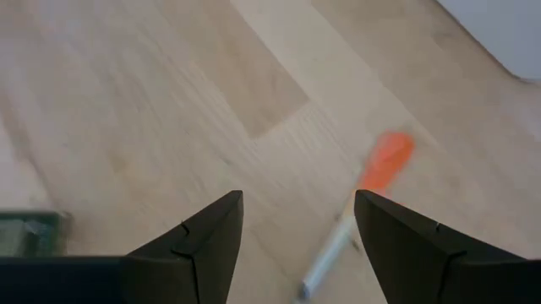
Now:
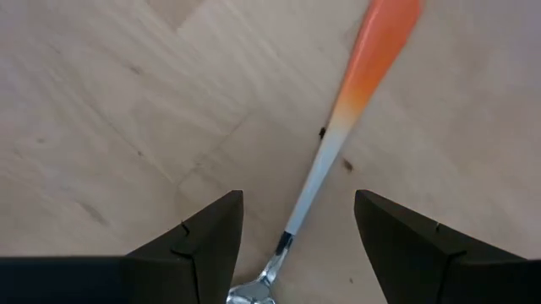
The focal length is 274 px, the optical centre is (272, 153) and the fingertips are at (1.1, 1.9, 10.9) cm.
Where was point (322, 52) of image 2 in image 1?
[344, 166]
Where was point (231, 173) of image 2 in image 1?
[274, 237]
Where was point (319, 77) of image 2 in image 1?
[340, 180]
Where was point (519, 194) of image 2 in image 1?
out of view
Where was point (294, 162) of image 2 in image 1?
[315, 235]
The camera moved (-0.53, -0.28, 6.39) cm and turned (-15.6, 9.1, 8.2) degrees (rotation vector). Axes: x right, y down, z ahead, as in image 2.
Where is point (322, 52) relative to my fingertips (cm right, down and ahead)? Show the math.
Match in image 1: (344, 166)
Lens distortion: small
Corrected for the turn = (344, 166) rotated by (15.6, -9.1, -8.2) degrees = (296, 84)
Shift in y = 84 - 52 = 32 px
Pixels from centre = 84 - 153 = -69 px
Depth = (focal length × move down - pixels from centre × move ahead) / shift = (274 × (-0.28) - (-69) × 6.39) / 32 = (-76.72 - (-440.91)) / 32 = 364.19 / 32 = 11.4 cm
Right of the camera = (x - centre x) × depth / focal length = (322 - 272) × 11.4 / 274 = 2.1 cm
Down from the camera = (y - centre y) × depth / focal length = (52 - 153) × 11.4 / 274 = -4.2 cm
Offset = (right, down, depth) - fingertips = (2.1, -4.2, 11.4) - (1.1, 1.9, 10.9) = (1.0, -6.1, 0.5) cm
Would closing now pinch that exact spot? no
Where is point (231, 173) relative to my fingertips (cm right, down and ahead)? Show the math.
Match in image 1: (274, 237)
Lens distortion: small, but there's too little parallax to triangulate reliably
Estimated depth ≈ 12.0 cm
Right of the camera = (x - centre x) × depth / focal length = (231 - 272) × 12.0 / 274 = -1.8 cm
Down from the camera = (y - centre y) × depth / focal length = (173 - 153) × 12.0 / 274 = 0.9 cm
Offset = (right, down, depth) - fingertips = (-1.8, 0.9, 12.0) - (1.1, 1.9, 10.9) = (-2.9, -1.0, 1.1) cm
Would closing now pinch that exact spot? maybe
